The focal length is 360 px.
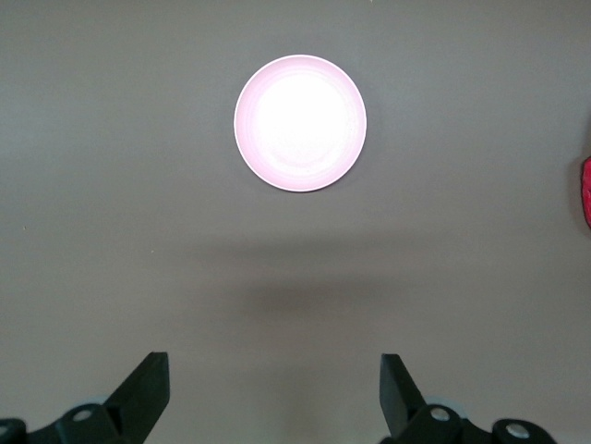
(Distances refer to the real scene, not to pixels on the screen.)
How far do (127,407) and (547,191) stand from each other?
63.9 centimetres

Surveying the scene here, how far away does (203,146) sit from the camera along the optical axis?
56.8 cm

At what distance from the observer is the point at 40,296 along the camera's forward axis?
625mm

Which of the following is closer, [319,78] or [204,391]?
[319,78]

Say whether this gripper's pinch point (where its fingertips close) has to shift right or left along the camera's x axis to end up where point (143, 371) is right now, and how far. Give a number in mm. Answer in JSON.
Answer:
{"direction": "left", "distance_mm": 47}

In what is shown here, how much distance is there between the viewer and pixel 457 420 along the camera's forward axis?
0.334 feet

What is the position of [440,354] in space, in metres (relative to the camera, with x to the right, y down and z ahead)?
(0.245, 0.221, 0.612)

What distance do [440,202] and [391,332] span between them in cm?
23.4

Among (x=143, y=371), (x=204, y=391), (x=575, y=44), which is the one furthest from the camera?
(x=204, y=391)

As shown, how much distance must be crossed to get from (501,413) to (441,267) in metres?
0.292

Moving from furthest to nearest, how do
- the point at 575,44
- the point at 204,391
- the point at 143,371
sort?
the point at 204,391, the point at 575,44, the point at 143,371

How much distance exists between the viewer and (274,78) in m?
0.539

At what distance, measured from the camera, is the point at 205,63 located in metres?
0.546

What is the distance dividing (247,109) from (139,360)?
47.5cm

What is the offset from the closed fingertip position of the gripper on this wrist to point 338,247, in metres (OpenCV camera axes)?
(0.076, -0.027, 0.423)

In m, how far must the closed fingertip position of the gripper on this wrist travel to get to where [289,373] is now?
0.506

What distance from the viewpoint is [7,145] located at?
1.904 feet

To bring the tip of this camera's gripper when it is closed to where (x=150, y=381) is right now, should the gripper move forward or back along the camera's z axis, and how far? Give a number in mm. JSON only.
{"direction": "back", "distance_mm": 33}

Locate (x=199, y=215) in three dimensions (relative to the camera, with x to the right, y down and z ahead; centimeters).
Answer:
(-16.2, -1.7, 58.8)

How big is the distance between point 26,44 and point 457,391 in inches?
35.69

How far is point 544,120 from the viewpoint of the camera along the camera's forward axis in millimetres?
540

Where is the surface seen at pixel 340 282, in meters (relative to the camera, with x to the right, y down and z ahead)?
(0.070, 0.094, 0.598)

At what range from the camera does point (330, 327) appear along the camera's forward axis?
61.2 cm

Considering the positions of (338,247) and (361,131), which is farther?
(338,247)

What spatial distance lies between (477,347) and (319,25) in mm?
581

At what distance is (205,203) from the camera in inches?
22.97
